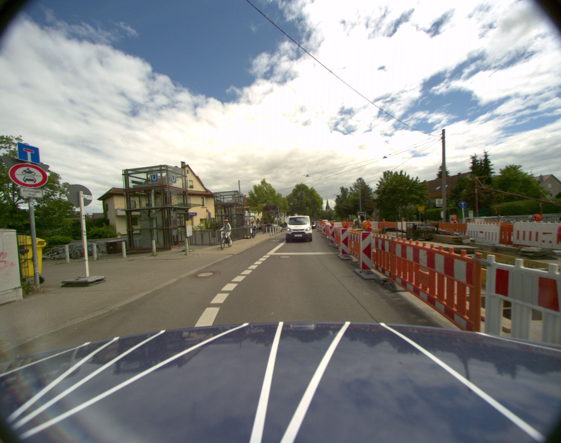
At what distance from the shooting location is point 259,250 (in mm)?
11853

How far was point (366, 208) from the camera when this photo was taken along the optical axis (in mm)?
66364

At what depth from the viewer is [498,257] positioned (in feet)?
24.0

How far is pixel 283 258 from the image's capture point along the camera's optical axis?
8951mm

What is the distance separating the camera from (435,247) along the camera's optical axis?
880cm

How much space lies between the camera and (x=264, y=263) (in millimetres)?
8045

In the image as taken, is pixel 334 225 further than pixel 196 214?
Yes

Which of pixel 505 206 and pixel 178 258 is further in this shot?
pixel 505 206

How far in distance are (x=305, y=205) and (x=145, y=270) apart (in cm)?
4138

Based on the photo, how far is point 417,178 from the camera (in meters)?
35.7

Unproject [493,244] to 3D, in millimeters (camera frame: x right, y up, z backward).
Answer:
(9383, -929, -8708)

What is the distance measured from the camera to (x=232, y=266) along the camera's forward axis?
7.62 meters

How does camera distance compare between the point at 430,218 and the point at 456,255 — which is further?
the point at 430,218

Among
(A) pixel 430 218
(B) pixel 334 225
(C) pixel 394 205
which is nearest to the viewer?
(A) pixel 430 218

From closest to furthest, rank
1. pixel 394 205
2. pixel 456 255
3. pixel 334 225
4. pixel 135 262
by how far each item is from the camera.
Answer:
pixel 456 255 → pixel 135 262 → pixel 334 225 → pixel 394 205

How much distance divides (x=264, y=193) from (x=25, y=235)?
37821mm

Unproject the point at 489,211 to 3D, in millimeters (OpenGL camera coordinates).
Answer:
(23666, 1345, -22455)

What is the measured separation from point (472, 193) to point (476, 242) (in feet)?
69.7

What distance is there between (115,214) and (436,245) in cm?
3640

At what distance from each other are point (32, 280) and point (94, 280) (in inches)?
51.7

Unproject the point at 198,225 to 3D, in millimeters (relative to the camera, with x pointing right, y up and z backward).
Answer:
(-13921, -212, -33084)

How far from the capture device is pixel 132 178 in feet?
40.1

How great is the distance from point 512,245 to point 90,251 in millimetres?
22609
